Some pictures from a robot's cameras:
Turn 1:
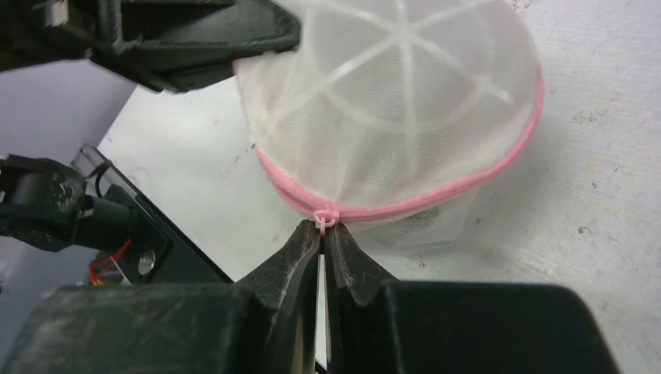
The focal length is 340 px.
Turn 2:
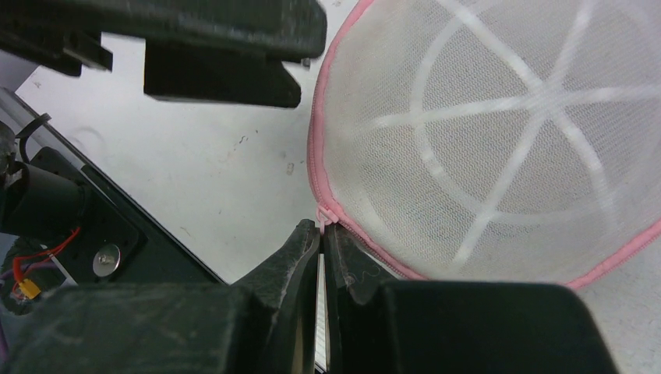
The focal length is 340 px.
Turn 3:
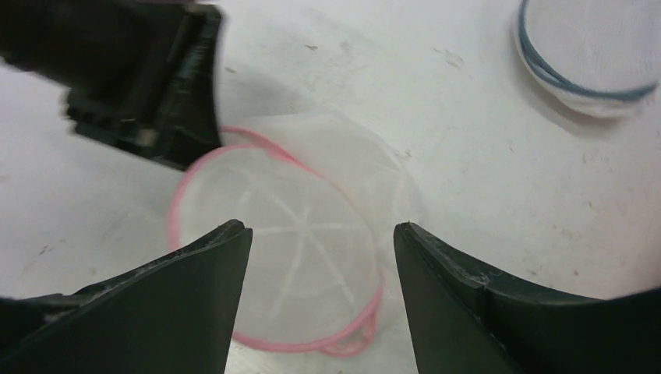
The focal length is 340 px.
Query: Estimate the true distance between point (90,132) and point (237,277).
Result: 136mm
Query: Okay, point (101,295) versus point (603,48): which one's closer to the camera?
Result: point (101,295)
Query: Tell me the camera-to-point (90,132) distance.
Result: 192mm
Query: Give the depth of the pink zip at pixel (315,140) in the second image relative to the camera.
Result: 142mm
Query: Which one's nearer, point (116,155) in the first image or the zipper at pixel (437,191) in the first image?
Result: the zipper at pixel (437,191) in the first image
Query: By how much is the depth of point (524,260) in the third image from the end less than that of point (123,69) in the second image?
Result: 189mm
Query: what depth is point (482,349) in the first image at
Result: 30mm
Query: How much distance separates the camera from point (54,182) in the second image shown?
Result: 310mm
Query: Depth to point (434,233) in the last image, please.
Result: 317mm
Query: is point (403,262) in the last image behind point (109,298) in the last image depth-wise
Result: yes
